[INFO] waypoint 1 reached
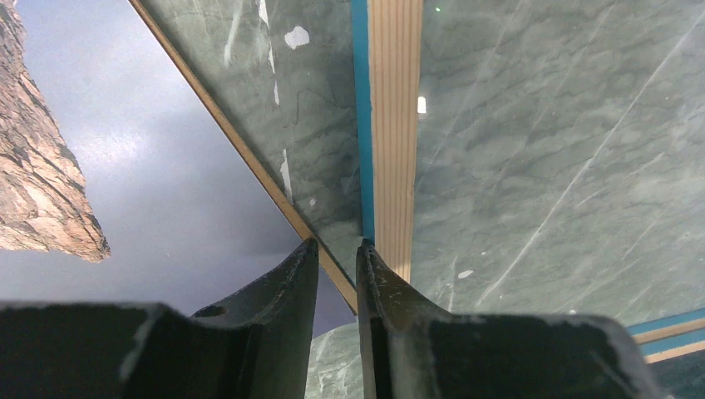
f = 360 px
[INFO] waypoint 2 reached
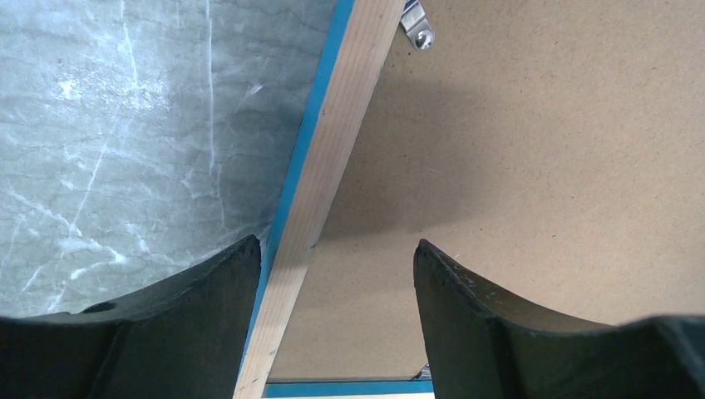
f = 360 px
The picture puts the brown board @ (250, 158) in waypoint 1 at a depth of 122 mm.
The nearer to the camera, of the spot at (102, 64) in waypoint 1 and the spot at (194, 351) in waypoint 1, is the spot at (194, 351) in waypoint 1.
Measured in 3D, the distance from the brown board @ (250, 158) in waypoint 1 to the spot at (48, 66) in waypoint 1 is 57 mm.
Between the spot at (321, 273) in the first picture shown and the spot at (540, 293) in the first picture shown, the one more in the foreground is the spot at (321, 273) in the first picture shown.
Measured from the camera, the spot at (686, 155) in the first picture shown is 174 mm away.
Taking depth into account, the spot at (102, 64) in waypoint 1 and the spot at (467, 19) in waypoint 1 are 108 mm apart.
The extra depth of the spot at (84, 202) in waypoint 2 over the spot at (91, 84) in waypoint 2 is 21 mm.
